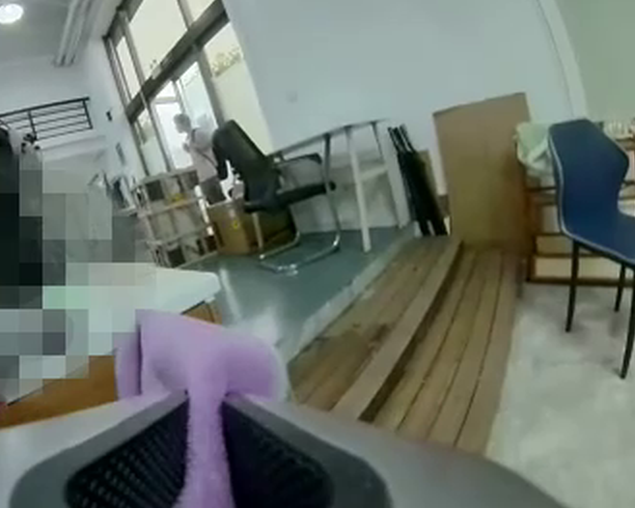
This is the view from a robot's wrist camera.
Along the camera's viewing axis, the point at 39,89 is 349.5 centimetres out.
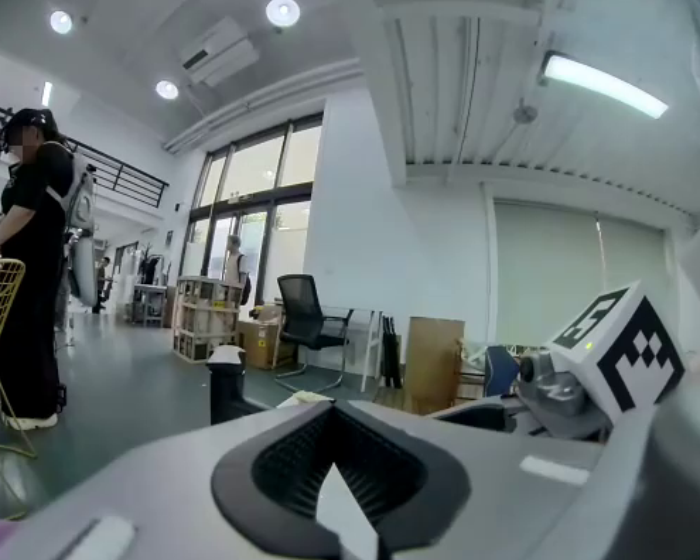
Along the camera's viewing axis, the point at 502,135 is 177.7 centimetres out.
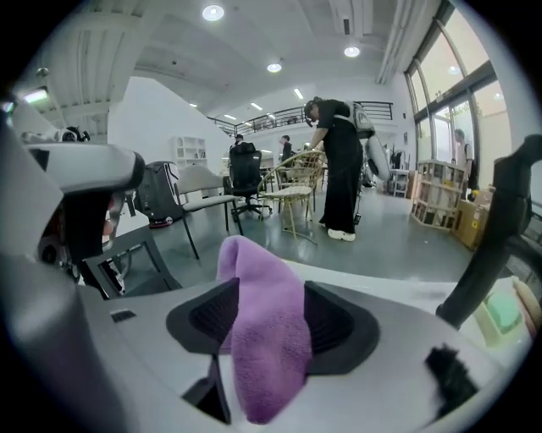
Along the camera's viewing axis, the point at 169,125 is 219.1 centimetres out.
